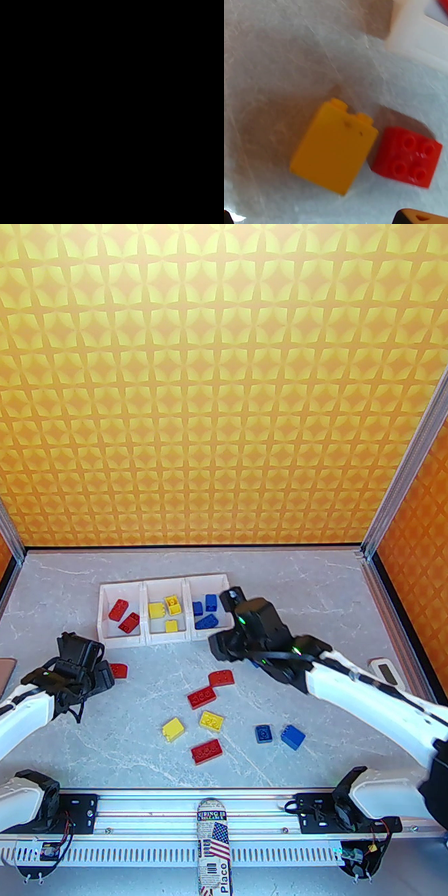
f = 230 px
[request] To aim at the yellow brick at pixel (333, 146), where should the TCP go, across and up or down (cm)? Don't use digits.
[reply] Right two centimetres, up one centimetre
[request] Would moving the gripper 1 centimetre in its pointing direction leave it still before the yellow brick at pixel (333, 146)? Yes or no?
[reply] Yes
